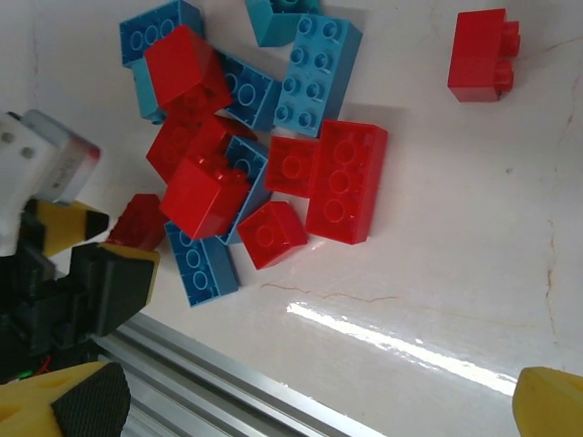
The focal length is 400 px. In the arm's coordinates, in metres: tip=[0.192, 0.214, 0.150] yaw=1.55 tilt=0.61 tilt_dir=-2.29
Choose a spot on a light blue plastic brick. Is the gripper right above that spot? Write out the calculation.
Light blue plastic brick: at (327, 42)
Going straight down, the gripper lands at: (439, 284)
Error right in the picture ~ -0.059 m
Error up in the picture ~ 0.131 m
Picture right, in the arm's axes = (cos(yaw), sin(yaw)) = (cos(1.55), sin(1.55)) = (0.021, 1.000)
Picture up, in the arm's axes = (-sin(yaw), cos(yaw)) = (-1.000, 0.021)
Move = error right * picture right + error up * picture up = -0.059 * (0.021, 1.000) + 0.131 * (-1.000, 0.021) = (-0.132, -0.056) m
Goal = tip + move = (0.192, 0.214) + (-0.132, -0.056) = (0.060, 0.158) m
Length of the move = sqrt((-0.132)**2 + (-0.056)**2) = 0.143 m
Lined up (within 0.02 m)? 0.143 >= 0.02, so no
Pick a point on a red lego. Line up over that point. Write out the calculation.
Red lego: at (486, 40)
Going straight down, the gripper lands at: (439, 284)
Error right in the picture ~ 0.024 m
Error up in the picture ~ 0.113 m
Picture right, in the arm's axes = (cos(yaw), sin(yaw)) = (cos(1.55), sin(1.55)) = (0.021, 1.000)
Picture up, in the arm's axes = (-sin(yaw), cos(yaw)) = (-1.000, 0.021)
Move = error right * picture right + error up * picture up = 0.024 * (0.021, 1.000) + 0.113 * (-1.000, 0.021) = (-0.112, 0.026) m
Goal = tip + move = (0.192, 0.214) + (-0.112, 0.026) = (0.080, 0.240) m
Length of the move = sqrt((-0.112)**2 + 0.026**2) = 0.115 m
Lined up before moving (within 0.02 m)? 0.115 >= 0.02, so no
